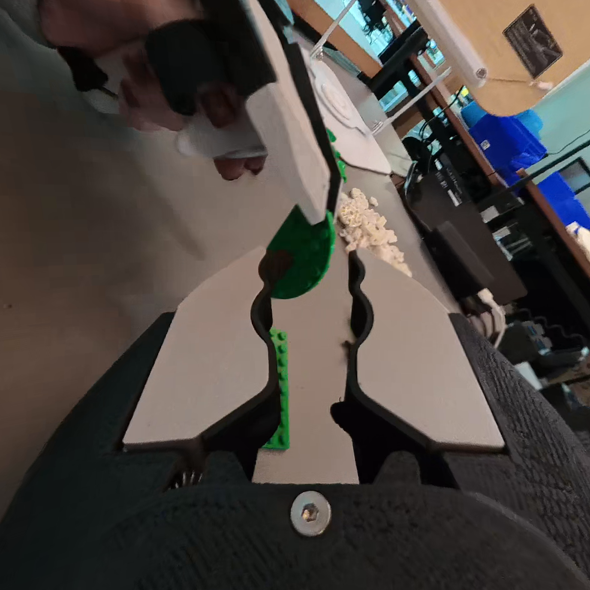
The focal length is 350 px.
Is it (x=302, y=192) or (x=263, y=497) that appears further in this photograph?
(x=302, y=192)

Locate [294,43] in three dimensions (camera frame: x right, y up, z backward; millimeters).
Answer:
(0, 126, -164)

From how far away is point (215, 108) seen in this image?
0.13m

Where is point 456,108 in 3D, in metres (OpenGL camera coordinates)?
(0.926, 1.080, -1.855)

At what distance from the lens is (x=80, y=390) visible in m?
0.13

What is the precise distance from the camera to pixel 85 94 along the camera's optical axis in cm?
18.0

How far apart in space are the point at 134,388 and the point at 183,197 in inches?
6.19

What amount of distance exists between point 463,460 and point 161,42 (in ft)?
0.51

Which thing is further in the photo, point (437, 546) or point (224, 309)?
point (224, 309)

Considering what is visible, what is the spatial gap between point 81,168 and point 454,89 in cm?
301.5

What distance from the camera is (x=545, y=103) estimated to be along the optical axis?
309.9cm

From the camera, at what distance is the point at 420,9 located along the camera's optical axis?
14.30 inches

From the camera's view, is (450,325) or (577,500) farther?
(450,325)

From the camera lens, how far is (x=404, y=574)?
4.6 cm

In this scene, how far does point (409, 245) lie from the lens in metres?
0.43

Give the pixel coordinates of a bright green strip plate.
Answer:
[285,406]

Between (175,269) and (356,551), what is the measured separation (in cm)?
15.8

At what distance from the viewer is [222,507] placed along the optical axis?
0.05 meters
